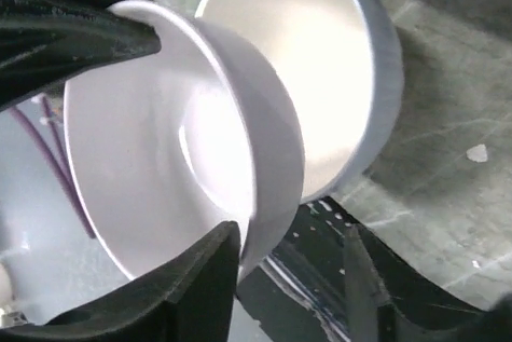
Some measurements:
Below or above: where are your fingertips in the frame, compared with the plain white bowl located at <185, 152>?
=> Below.
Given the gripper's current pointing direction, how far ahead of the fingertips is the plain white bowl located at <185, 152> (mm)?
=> 65 mm.
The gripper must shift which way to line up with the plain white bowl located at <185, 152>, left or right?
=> Left.
